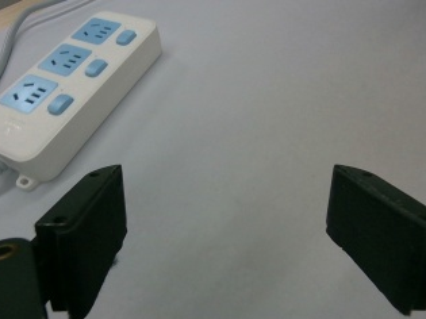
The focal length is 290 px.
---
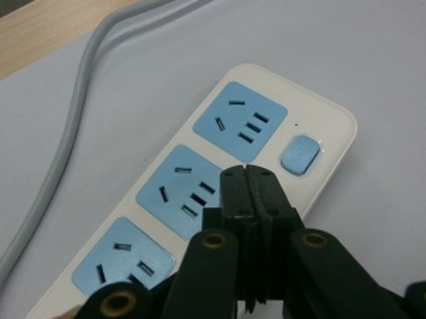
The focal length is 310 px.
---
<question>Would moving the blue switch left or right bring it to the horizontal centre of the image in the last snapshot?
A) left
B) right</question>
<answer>A) left</answer>
